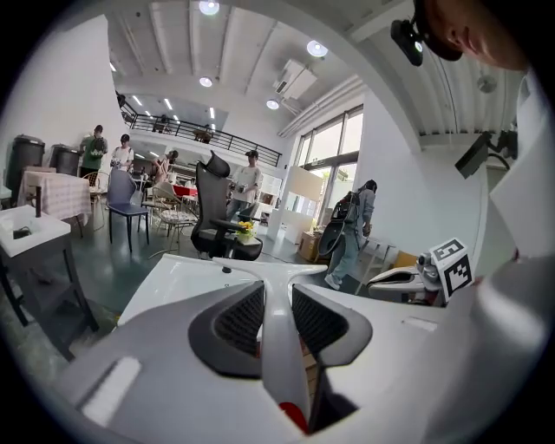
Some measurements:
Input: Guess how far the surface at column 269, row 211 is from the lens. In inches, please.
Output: About 196.1 inches from the camera.
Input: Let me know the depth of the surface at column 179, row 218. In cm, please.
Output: 113.0 centimetres.
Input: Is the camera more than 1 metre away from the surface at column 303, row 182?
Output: yes
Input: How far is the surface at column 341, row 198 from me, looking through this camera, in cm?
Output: 323.9 centimetres or so.
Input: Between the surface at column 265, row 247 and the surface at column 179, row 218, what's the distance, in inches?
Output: roughly 69.0 inches
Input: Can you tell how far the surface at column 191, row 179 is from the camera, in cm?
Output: Roughly 398.1 centimetres from the viewpoint.
